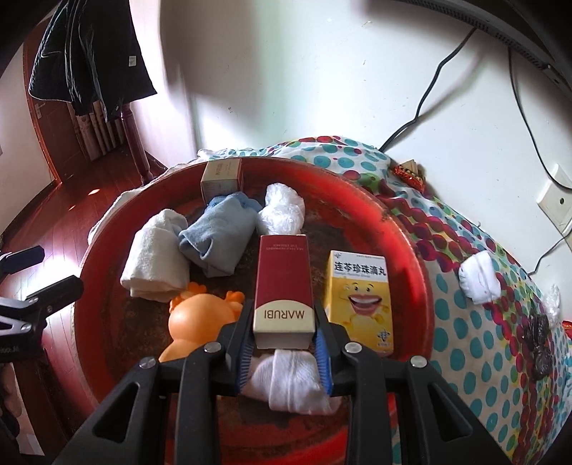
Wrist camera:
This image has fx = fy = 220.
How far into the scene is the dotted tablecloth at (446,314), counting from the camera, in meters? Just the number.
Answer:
0.177
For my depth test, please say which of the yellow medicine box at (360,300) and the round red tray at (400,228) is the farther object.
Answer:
round red tray
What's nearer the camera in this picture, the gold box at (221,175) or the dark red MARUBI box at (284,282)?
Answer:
dark red MARUBI box
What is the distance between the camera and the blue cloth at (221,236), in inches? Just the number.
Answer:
6.6
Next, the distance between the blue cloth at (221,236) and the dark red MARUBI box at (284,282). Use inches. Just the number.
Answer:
3.1
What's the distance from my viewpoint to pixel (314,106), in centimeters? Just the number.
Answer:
37.7
